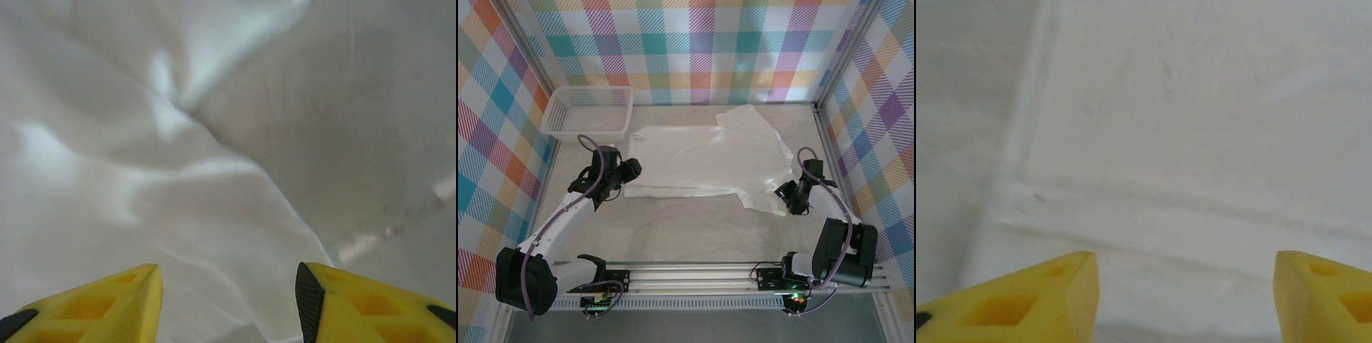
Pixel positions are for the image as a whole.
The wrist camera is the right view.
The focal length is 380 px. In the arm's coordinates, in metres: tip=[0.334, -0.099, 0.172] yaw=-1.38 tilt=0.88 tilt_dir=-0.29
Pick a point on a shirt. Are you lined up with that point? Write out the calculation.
Shirt: pixel (1246, 87)
Where the gripper would land, going straight down: (1059, 256)
Offset right in the picture: about 0.140 m
Offset up in the picture: about 0.129 m
Picture right, in the arm's axes = (cos(yaw), sin(yaw)) = (cos(-1.38), sin(-1.38)) = (0.190, -0.982)
Picture up, in the arm's axes = (-sin(yaw), cos(yaw)) = (0.982, 0.190)
Move = offset right * picture right + offset up * picture up = 0.140 * (0.190, -0.982) + 0.129 * (0.982, 0.190) = (0.153, -0.113) m
Goal = tip + move = (0.334, -0.099) + (0.153, -0.113) = (0.487, -0.212) m
Distance to move = sqrt(0.153^2 + (-0.113)^2) = 0.190 m
Lined up (within 0.02 m)? 0.190 >= 0.02, so no
